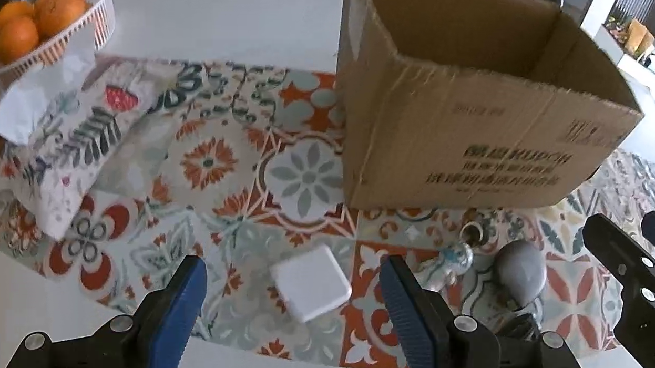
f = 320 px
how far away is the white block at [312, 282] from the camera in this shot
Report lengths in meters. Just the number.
0.21

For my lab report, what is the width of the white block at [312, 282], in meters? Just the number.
0.04

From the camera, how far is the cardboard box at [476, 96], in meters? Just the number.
0.14

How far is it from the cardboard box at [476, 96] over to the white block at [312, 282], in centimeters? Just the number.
15

